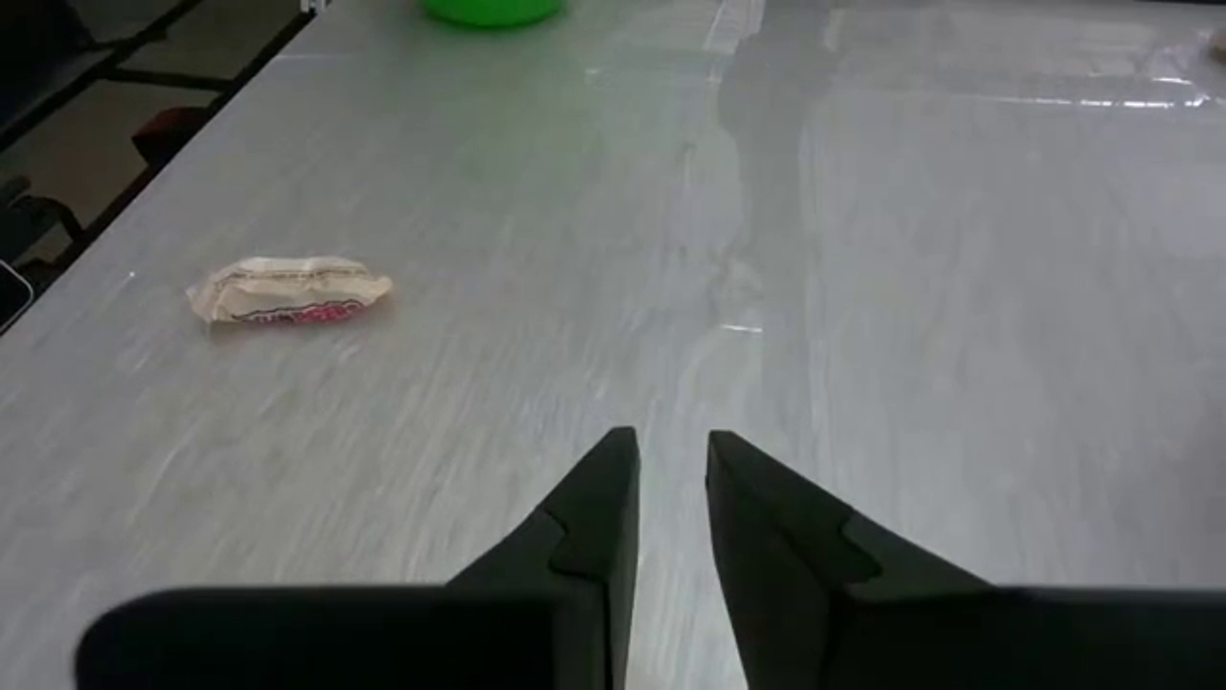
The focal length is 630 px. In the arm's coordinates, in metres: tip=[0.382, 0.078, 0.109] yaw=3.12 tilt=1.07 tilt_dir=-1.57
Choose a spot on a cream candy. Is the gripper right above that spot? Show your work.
Cream candy: pixel (288, 290)
Going straight down, the gripper lands at: (660, 637)
Gap right in the picture ~ -0.148 m
Gap up in the picture ~ 0.126 m
Picture right, in the arm's axes = (cos(yaw), sin(yaw)) = (cos(3.12), sin(3.12)) = (-1.000, 0.022)
Picture up, in the arm's axes = (-sin(yaw), cos(yaw)) = (-0.022, -1.000)
Move = gap right * picture right + gap up * picture up = -0.148 * (-1.000, 0.022) + 0.126 * (-0.022, -1.000) = (0.145, -0.129) m
New position = tip + move = (0.382, 0.078) + (0.145, -0.129) = (0.527, -0.051) m
Length of the move = sqrt(0.145**2 + (-0.129)**2) = 0.194 m
Lined up (within 0.02 m)? 0.194 >= 0.02, so no
